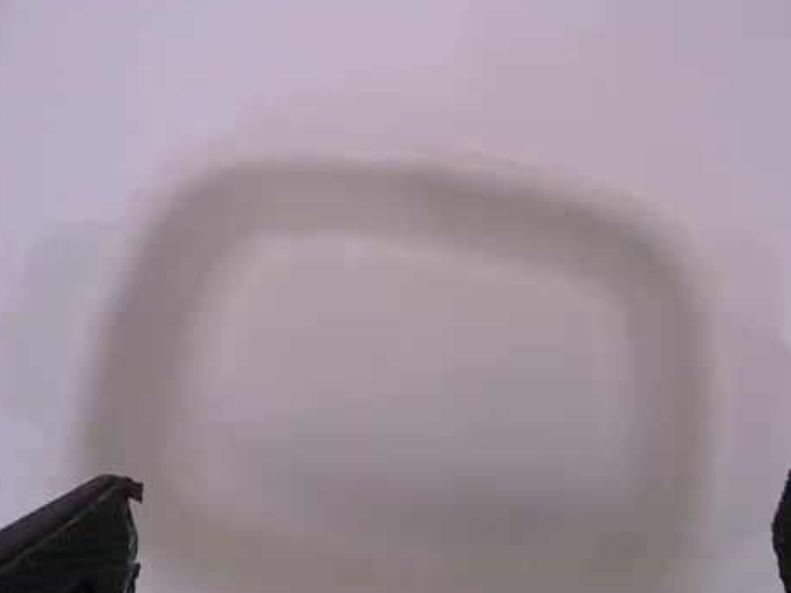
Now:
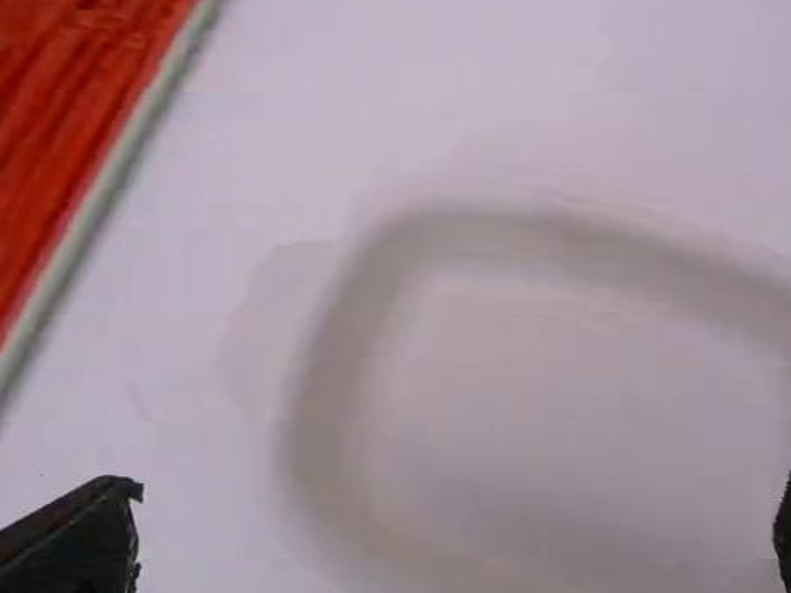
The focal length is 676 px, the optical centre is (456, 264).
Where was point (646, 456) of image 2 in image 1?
[488, 404]
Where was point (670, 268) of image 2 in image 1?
[493, 209]
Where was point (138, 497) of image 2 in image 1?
on the gripper
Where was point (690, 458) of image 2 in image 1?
[532, 400]
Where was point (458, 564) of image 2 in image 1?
[303, 546]
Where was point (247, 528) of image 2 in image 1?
hidden
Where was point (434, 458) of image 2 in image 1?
[267, 439]
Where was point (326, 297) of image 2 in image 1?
[117, 278]
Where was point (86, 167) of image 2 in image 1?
out of view
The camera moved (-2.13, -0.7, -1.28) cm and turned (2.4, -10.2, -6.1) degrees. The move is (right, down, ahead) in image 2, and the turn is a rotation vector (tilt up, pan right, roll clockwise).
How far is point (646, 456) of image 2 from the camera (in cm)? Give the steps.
In image 1: (488, 404)
Lens distortion: small
Corrected for the turn = (488, 404) rotated by (-2.4, 10.2, 6.1) degrees = (594, 447)
Shift in x = 594 - 646 = -52 px
Pixels from centre = 594 - 456 = 138 px
Depth = (focal length * move right - pixels from centre * move ahead) / shift = (676 * (-2.13) - 138 * (-1.28)) / (-52) = (-1439.88 - (-176.64)) / (-52) = -1263.24 / (-52) = 24.3 cm
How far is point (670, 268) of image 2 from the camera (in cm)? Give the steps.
In image 1: (493, 209)
Lens distortion: small
Corrected for the turn = (493, 209) rotated by (-2.4, 10.2, 6.1) degrees = (620, 247)
Shift in x = 620 - 670 = -50 px
Pixels from centre = 620 - 456 = 164 px
Depth = (focal length * move right - pixels from centre * move ahead) / shift = (676 * (-2.13) - 164 * (-1.28)) / (-50) = (-1439.88 - (-209.92)) / (-50) = -1229.96 / (-50) = 24.6 cm
